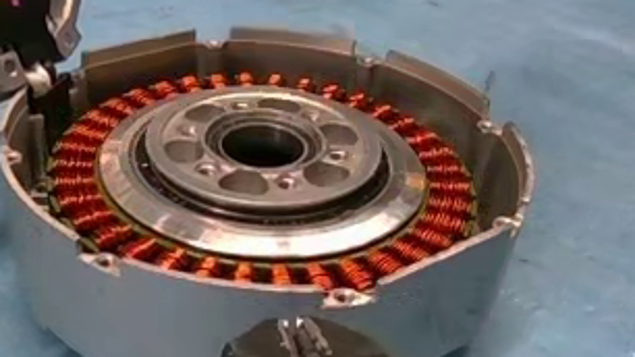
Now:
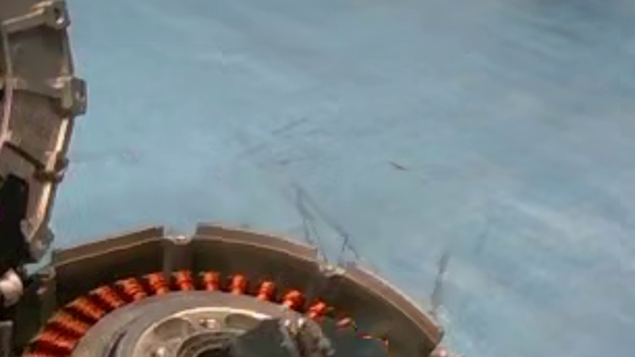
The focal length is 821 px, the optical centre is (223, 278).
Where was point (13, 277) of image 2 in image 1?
[41, 70]
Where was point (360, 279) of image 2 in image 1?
[402, 66]
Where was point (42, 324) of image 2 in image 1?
[74, 121]
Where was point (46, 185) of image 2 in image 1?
out of view
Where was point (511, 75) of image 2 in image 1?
out of view
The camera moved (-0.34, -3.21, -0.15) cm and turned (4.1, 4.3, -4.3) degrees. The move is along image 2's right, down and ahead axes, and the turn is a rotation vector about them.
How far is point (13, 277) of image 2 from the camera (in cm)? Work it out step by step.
Match in image 1: (41, 70)
Lens distortion: small
With the camera's turn undone = (41, 70) rotated by (-4.1, -4.3, 4.3) degrees = (-7, 113)
Shift in y = 113 - 277 = -164 px
Pixels from centre = 113 - 278 = -165 px
Depth = (focal length * move down - pixels from centre * move ahead) / shift = (821 * (-3.21) - (-165) * (-0.15)) / (-164) = (-2635.41 - 24.75) / (-164) = -2660.16 / (-164) = 16.2 cm
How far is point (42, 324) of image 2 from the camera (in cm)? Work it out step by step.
Match in image 1: (74, 121)
Lens distortion: small
With the camera's turn undone = (74, 121) rotated by (-4.1, -4.3, 4.3) degrees = (22, 166)
Shift in y = 166 - 324 = -158 px
Pixels from centre = 166 - 278 = -112 px
Depth = (focal length * move down - pixels from centre * move ahead) / shift = (821 * (-3.21) - (-112) * (-0.15)) / (-158) = (-2635.41 - 16.8) / (-158) = -2652.21 / (-158) = 16.8 cm
